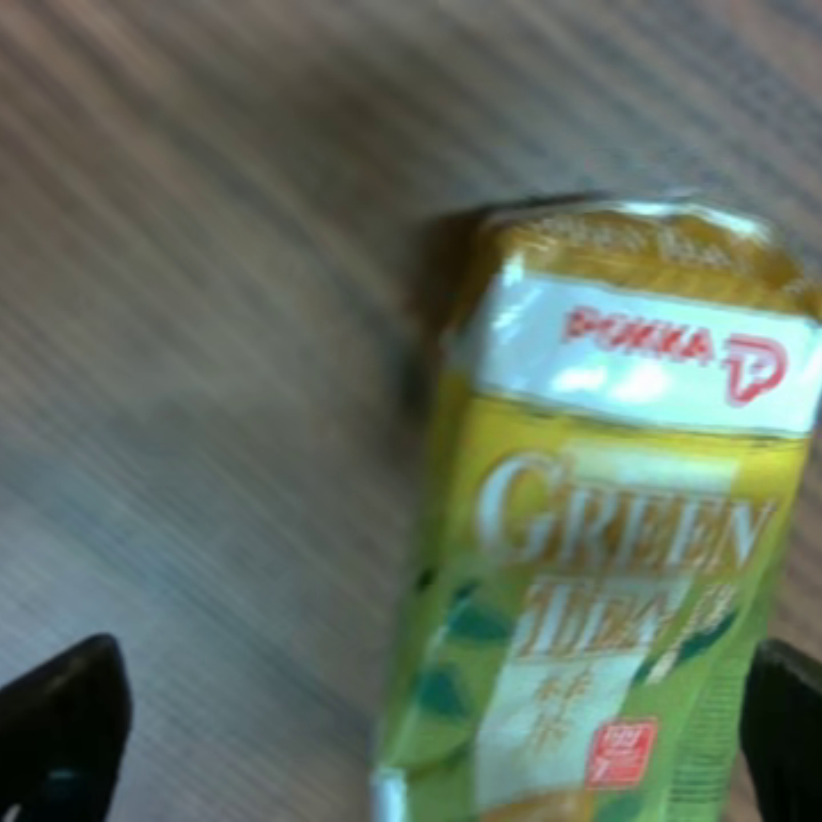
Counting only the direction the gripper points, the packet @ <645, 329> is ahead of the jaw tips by 0.024 meters.
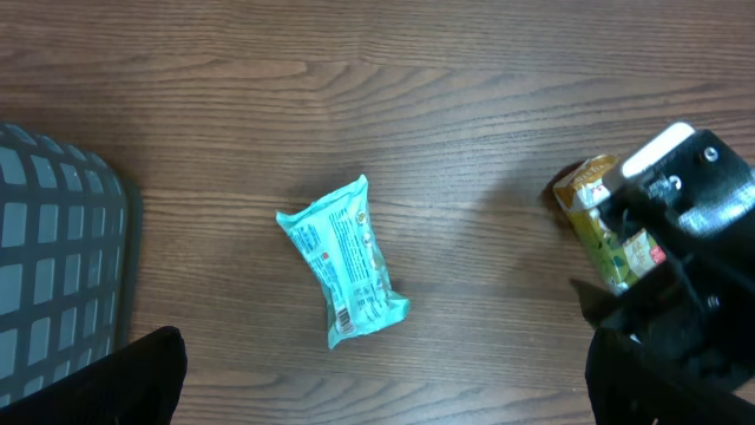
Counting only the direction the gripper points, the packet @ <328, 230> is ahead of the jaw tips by 0.206 meters.
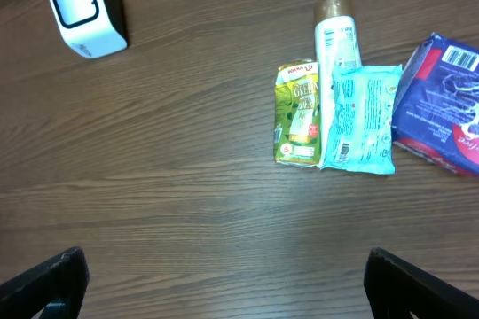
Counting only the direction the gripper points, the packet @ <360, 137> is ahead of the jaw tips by 0.247 meters.
